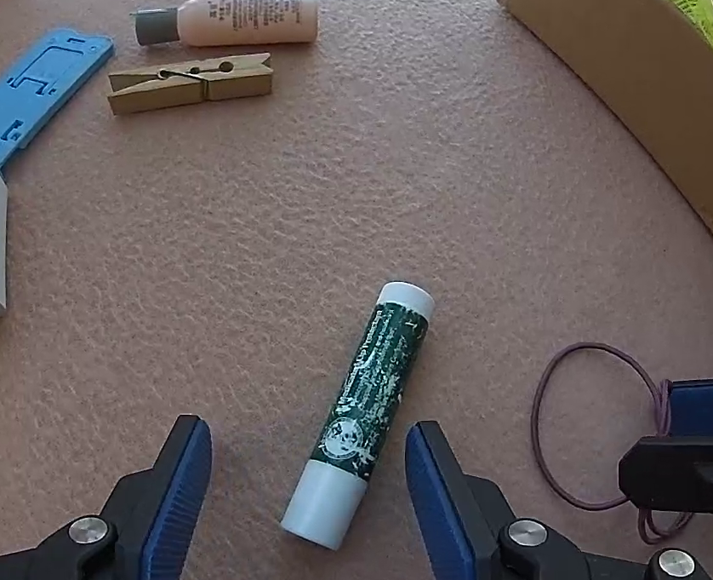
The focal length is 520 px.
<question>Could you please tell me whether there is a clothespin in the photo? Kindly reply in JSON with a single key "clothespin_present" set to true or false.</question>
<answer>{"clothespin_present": true}</answer>
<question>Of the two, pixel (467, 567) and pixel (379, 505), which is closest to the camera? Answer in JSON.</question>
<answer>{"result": "pixel (467, 567)"}</answer>
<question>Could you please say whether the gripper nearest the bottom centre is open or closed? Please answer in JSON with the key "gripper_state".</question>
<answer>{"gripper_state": "open"}</answer>
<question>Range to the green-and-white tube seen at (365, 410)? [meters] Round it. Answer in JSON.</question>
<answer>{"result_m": 0.12}</answer>
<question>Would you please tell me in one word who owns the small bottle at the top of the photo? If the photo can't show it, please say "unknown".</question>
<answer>Unknown</answer>
